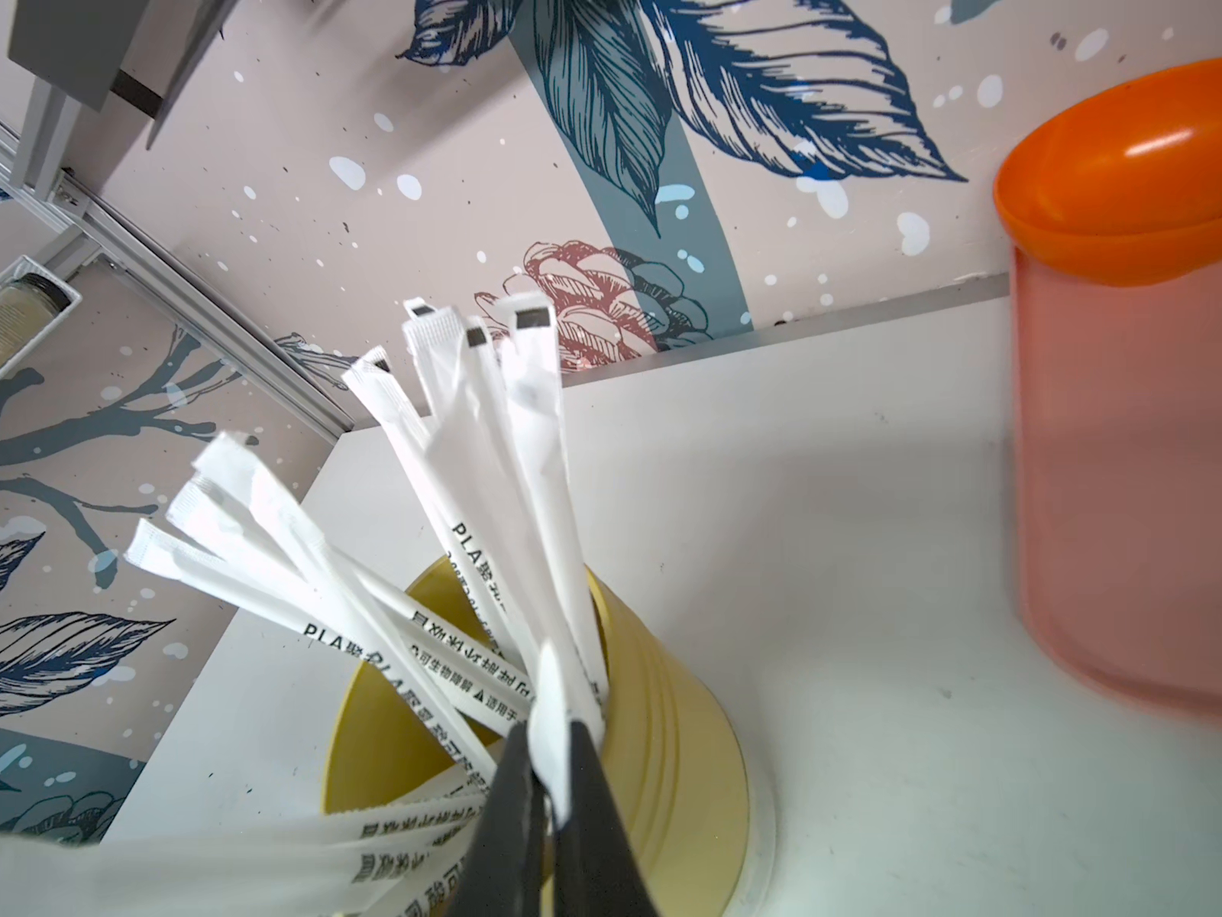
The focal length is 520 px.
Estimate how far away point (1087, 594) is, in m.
0.207
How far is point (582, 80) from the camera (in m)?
0.350
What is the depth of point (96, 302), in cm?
60.9
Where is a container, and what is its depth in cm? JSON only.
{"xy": [670, 763], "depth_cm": 14.8}
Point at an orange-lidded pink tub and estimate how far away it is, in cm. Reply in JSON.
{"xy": [1138, 477], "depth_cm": 21.8}
